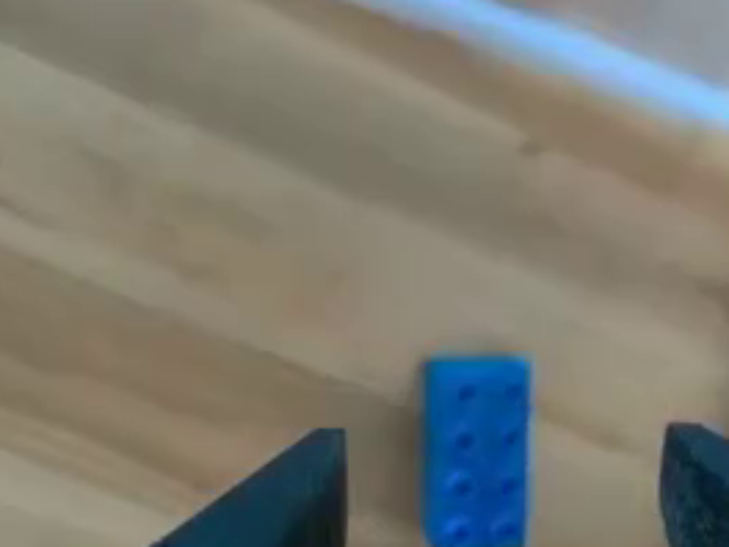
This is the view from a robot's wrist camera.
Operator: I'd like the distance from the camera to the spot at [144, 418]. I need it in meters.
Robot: 0.300
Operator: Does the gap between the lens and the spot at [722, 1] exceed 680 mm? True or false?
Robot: false
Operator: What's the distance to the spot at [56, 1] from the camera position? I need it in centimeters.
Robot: 28.7
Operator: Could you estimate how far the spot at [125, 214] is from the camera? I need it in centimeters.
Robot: 29.4
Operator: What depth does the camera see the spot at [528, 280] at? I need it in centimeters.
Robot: 31.6
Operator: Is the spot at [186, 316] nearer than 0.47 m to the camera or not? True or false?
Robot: true
